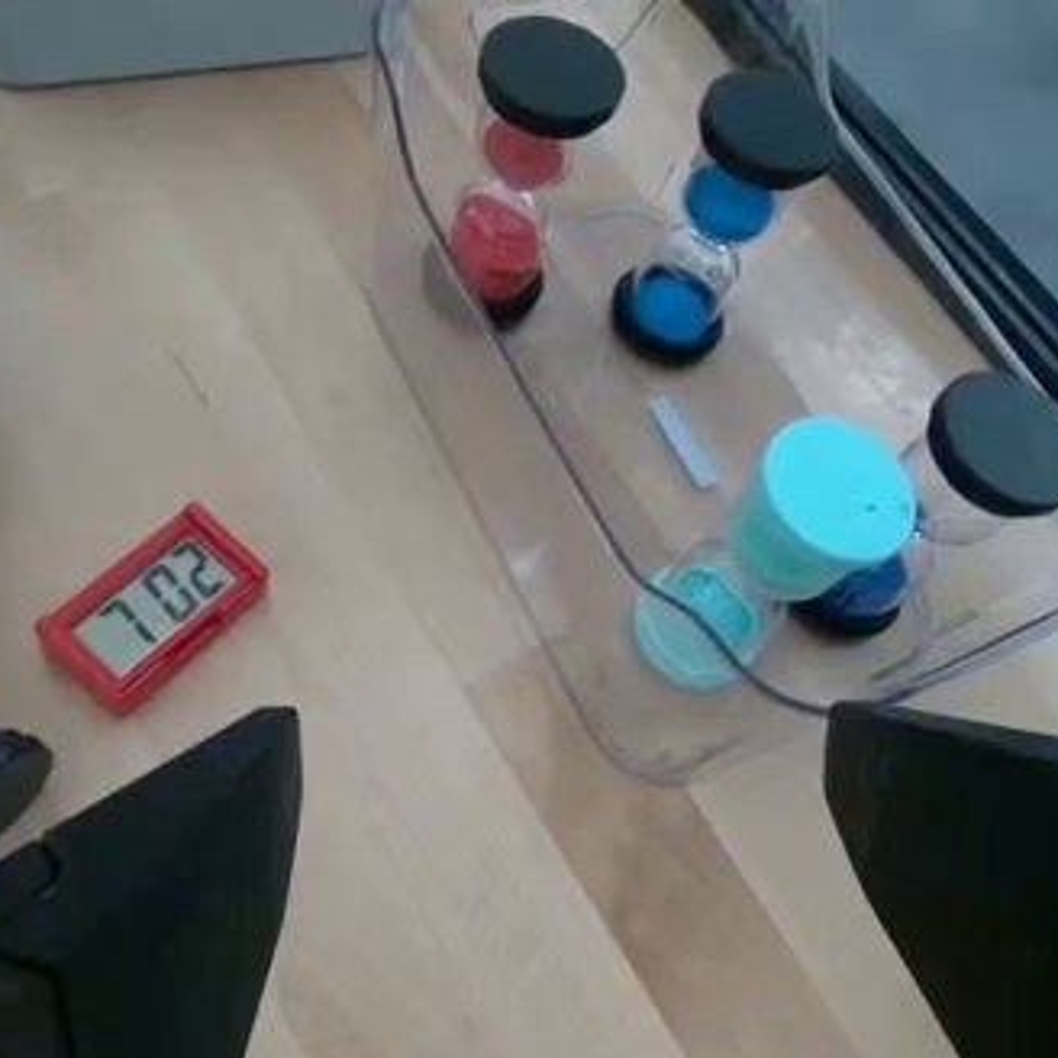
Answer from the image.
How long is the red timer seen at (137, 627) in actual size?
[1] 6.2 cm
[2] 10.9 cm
[1]

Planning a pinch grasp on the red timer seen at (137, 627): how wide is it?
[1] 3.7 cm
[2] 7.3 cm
[1]

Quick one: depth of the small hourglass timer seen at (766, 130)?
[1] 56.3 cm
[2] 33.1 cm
[2]

